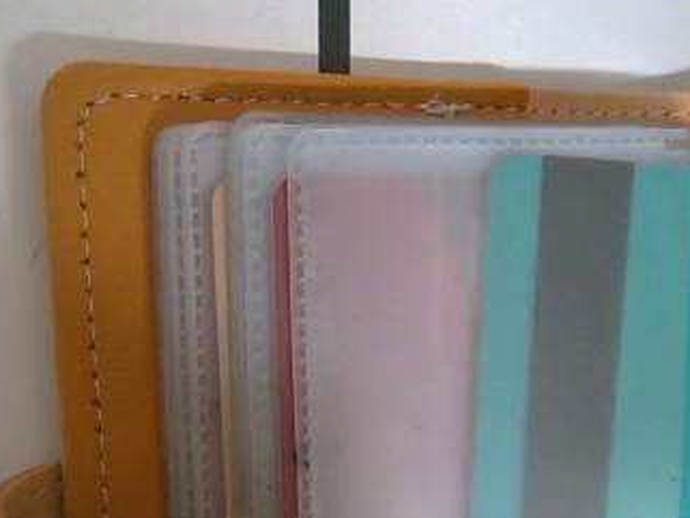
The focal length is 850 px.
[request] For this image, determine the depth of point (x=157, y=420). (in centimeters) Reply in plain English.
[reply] Along the camera's viewing axis, point (x=157, y=420) is 8.7 cm out.
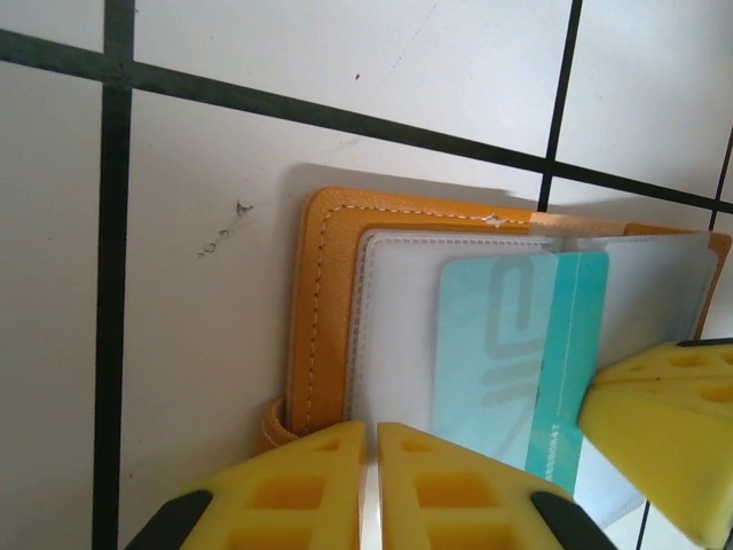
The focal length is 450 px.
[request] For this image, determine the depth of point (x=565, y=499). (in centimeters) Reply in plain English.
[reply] Along the camera's viewing axis, point (x=565, y=499) is 6.2 cm out.
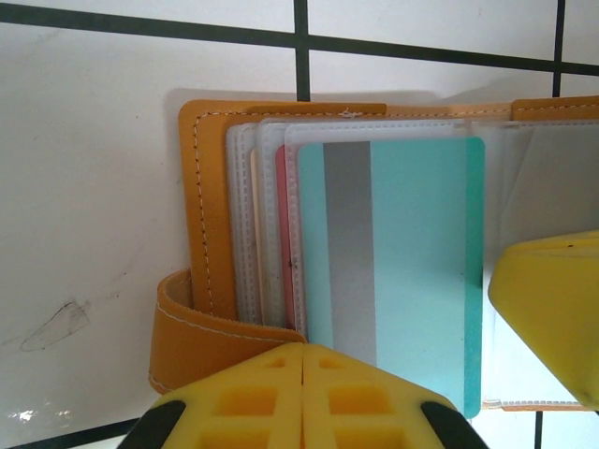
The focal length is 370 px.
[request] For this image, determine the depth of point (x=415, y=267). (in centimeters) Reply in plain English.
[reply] Along the camera's viewing axis, point (x=415, y=267) is 10.0 cm out.
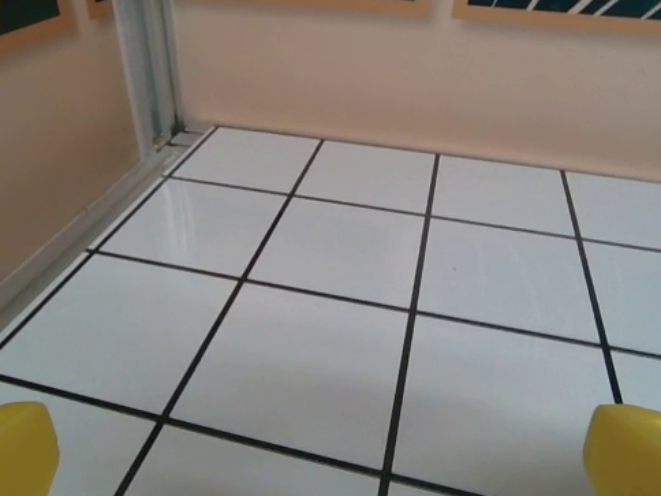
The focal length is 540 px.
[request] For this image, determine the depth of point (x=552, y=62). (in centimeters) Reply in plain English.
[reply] Along the camera's viewing axis, point (x=552, y=62) is 43.3 cm out.
